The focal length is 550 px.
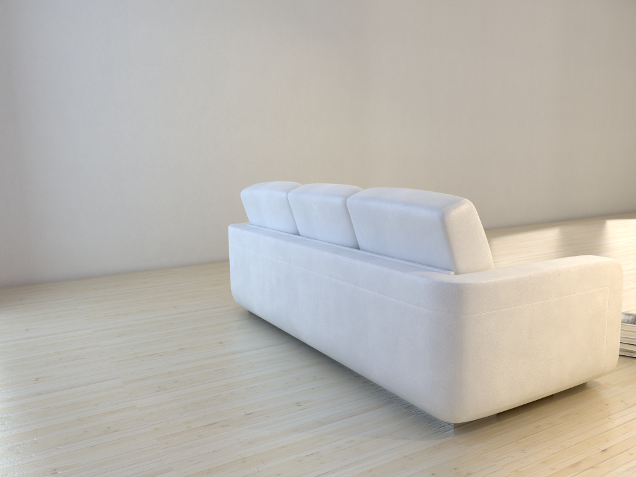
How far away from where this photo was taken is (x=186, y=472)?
5.80ft

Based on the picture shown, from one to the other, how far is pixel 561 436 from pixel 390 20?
521 cm

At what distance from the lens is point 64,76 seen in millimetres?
4554

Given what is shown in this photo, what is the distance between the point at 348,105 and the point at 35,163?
314 centimetres

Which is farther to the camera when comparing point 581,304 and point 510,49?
point 510,49

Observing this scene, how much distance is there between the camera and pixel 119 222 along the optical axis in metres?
4.91

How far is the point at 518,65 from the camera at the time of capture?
7204 millimetres

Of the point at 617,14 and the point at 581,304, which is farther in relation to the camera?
the point at 617,14

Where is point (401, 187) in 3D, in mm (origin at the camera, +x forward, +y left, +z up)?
(6464, -980, 601)

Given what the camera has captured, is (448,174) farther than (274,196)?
Yes

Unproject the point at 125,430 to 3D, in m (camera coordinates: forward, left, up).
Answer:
(2.06, 0.72, -0.72)

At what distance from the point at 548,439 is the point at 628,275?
9.91 feet

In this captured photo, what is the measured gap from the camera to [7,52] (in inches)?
171

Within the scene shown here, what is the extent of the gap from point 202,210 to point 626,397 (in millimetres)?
3960

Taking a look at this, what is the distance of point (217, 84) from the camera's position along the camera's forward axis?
17.1ft

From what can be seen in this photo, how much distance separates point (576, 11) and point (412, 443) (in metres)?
7.66

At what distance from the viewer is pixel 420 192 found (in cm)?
214

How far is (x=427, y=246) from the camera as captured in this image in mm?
2046

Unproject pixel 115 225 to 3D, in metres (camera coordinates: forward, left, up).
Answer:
(4.90, 1.80, 0.11)

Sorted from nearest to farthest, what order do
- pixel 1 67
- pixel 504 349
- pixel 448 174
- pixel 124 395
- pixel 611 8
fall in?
pixel 504 349, pixel 124 395, pixel 1 67, pixel 448 174, pixel 611 8

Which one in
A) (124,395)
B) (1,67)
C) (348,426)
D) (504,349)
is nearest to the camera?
(504,349)

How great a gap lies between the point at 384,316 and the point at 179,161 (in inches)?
138

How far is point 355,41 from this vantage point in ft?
19.4
